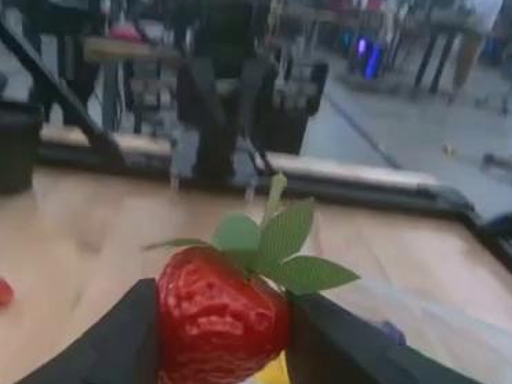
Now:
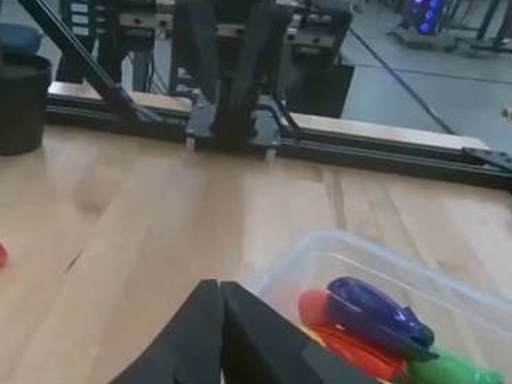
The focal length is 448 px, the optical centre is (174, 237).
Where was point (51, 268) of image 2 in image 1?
[56, 304]
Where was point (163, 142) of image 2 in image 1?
[147, 181]
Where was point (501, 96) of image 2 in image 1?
[440, 134]
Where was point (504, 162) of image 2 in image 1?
[455, 197]
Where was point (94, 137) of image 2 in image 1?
[81, 178]
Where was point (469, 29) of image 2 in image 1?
[408, 75]
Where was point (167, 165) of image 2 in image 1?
[154, 203]
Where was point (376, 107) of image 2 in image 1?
[330, 144]
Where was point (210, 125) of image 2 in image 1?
[192, 165]
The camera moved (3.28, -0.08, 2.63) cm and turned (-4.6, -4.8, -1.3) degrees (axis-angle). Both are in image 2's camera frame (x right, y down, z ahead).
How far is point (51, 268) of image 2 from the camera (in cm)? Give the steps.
Match in image 1: (56, 304)
Lens distortion: small
With the camera's turn undone = (56, 304) rotated by (4.6, 4.8, 1.3) degrees = (95, 264)
Shift in x = 95 − 51 = 44 px
Pixels from centre = 95 − 174 = -79 px
Depth = (focal length × move right − pixels from centre × move ahead) / shift = (448 × 3.28 − (-79) × 2.63) / 44 = (1469.44 − (-207.77)) / 44 = 1677.21 / 44 = 38.1 cm
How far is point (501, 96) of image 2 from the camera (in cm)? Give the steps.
Match in image 1: (440, 134)
Lens distortion: small
With the camera's turn undone = (440, 134) rotated by (4.6, 4.8, 1.3) degrees = (503, 95)
Shift in x = 503 − 501 = 2 px, too small to triangulate
Depth ≈ 393.2 cm
